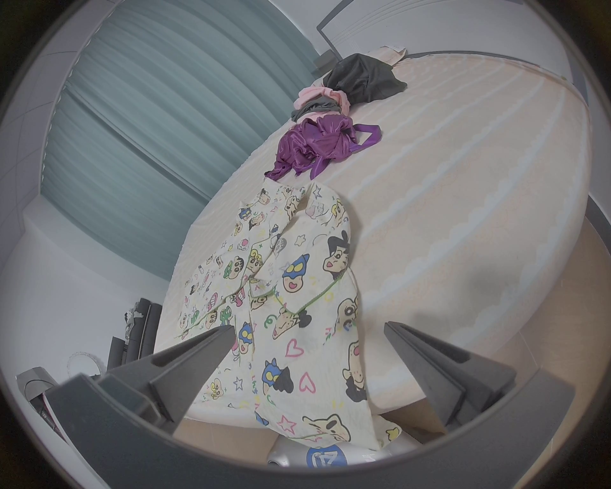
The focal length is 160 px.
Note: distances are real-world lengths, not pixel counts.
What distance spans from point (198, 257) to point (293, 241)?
1.919 feet

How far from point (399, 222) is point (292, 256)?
16.2 cm

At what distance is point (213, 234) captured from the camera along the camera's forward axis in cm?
65.8

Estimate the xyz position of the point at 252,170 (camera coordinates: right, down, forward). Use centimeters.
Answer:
(-27.6, -38.3, 79.5)

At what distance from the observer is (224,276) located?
38.1 centimetres

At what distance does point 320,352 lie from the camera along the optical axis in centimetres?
15.0

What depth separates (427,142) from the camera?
0.644 feet

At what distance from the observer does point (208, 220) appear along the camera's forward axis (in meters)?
0.89

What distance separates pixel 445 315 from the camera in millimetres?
107

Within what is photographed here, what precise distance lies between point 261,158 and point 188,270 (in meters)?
0.68

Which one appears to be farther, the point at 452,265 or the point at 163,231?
the point at 163,231

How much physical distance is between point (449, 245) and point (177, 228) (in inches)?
85.82

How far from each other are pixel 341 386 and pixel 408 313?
0.309ft

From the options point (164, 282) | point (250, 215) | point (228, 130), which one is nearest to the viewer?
point (250, 215)

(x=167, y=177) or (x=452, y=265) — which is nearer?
(x=452, y=265)

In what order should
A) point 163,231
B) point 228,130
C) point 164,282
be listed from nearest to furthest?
1. point 228,130
2. point 163,231
3. point 164,282

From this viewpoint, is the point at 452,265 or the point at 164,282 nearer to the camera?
the point at 452,265

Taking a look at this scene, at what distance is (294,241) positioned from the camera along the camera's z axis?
11.02 inches

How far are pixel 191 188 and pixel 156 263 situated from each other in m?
1.28

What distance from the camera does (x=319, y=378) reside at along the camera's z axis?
0.452 ft

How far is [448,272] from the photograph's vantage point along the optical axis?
0.12 meters

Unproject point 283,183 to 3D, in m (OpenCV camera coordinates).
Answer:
(-0.060, -0.169, 0.438)

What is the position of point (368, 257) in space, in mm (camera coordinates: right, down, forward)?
(72, 15, 183)
